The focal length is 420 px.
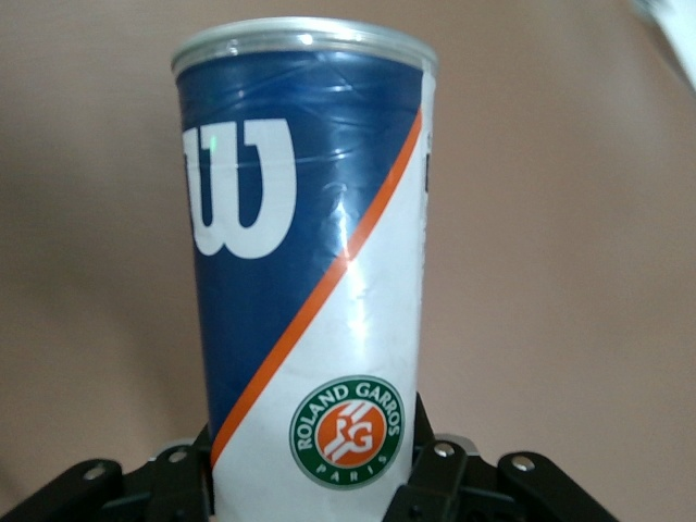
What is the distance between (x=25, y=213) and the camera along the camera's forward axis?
21.2cm

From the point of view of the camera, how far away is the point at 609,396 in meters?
0.30

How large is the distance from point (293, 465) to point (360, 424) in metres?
0.02

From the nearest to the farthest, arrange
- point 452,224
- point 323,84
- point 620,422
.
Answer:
point 323,84, point 452,224, point 620,422

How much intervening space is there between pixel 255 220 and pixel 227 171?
0.039 ft

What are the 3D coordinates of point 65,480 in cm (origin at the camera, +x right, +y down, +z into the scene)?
(-7.2, 5.5, 10.5)

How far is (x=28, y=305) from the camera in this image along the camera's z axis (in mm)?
211

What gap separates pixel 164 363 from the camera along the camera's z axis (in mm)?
226

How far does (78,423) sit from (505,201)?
0.28m

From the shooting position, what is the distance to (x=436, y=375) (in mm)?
268

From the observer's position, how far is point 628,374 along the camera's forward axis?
1.009 ft

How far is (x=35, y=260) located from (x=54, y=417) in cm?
8.0

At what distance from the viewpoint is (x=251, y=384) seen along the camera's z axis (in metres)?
0.10

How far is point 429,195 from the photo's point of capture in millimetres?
273

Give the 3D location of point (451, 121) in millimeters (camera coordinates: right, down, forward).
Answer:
(68, -94, 279)

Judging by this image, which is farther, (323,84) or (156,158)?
(156,158)

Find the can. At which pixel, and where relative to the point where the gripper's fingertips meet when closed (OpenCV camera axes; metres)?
[310,262], offset (0.002, -0.060, -0.075)

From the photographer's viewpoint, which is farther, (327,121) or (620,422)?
(620,422)
